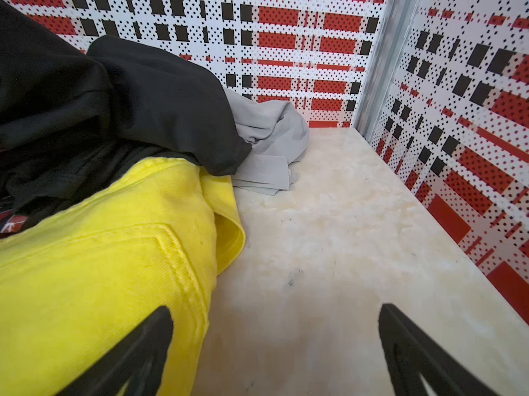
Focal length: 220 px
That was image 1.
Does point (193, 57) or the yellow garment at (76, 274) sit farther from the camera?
point (193, 57)
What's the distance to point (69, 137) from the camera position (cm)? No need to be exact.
16 cm
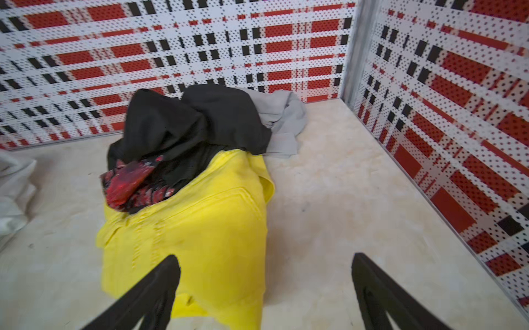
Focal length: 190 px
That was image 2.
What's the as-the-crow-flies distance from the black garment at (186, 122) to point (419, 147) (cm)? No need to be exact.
42 cm
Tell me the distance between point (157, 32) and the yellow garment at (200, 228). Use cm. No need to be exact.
44 cm
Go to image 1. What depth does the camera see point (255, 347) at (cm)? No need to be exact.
17 cm
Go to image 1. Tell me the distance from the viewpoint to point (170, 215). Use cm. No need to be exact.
15 cm
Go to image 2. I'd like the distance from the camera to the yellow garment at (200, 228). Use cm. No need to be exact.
21 cm
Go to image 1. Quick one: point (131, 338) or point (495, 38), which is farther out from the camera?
point (495, 38)
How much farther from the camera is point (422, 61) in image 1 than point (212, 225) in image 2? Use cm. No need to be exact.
13 cm
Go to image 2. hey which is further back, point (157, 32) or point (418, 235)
point (157, 32)
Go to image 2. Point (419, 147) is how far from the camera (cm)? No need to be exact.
37 cm
